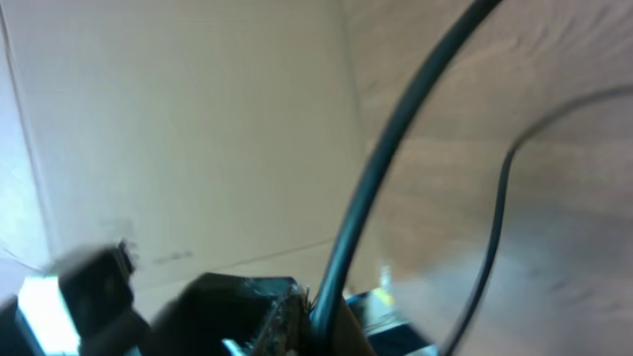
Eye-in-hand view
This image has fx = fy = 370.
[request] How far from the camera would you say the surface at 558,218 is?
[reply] 0.406 m
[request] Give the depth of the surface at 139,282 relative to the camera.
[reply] 0.817 m
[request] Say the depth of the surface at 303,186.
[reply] 0.867 m
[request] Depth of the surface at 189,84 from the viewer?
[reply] 0.792 m
